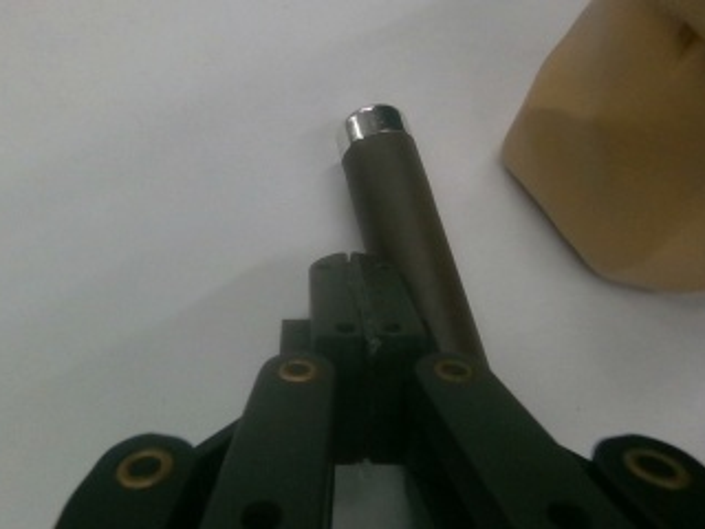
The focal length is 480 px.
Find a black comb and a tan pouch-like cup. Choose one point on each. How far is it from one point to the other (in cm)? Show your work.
Black comb: at (408, 234), depth ~ 8.9 cm
Tan pouch-like cup: at (653, 155), depth ~ 9.0 cm
Offset across the image ~ 4.9 cm
Depth offset = 9.0 - 8.9 = 0.1 cm
Total distance = sqrt(offset across the image**2 + depth offset**2) = sqrt(4.9**2 + 0.1**2) = 4.9 cm
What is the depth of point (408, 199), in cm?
9.2
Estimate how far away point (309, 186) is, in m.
0.130
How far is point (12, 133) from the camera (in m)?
0.132
